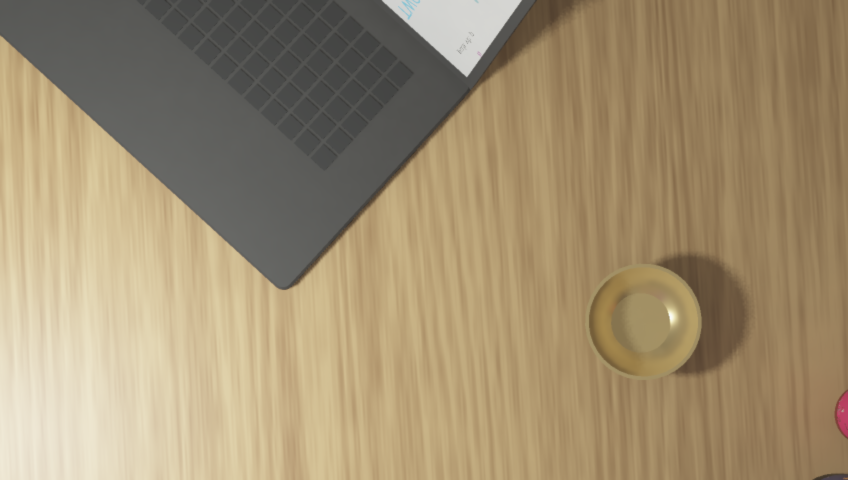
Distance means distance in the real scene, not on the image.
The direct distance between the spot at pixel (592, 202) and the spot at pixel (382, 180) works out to 0.2 m.
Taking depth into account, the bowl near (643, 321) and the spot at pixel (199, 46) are 0.4 m apart.
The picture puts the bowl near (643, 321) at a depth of 2.2 m.
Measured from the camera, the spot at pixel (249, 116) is 2.2 m away.
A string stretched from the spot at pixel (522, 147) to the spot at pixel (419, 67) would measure 0.1 m.
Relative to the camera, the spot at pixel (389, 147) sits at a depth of 2.2 m.
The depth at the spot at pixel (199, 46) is 2.2 m.
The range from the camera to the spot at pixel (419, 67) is 2.2 m.
